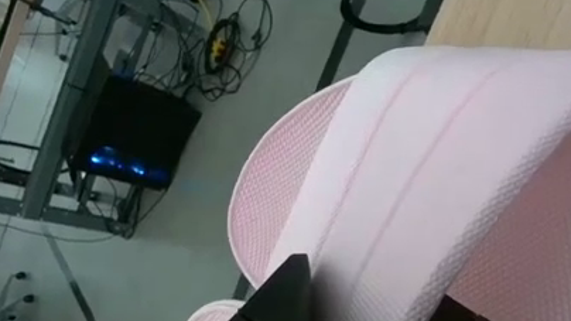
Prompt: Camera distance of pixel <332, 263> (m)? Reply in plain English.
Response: I'd estimate 0.10 metres.

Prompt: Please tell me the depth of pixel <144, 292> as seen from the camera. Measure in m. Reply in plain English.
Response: Roughly 2.25 metres from the viewpoint.

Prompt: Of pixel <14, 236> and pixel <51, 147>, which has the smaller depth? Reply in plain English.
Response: It looks like pixel <51, 147> is nearer.

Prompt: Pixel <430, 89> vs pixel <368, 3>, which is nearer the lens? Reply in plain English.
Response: Pretty sure it's pixel <430, 89>.

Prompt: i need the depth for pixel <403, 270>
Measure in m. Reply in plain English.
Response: 0.08 metres, roughly.

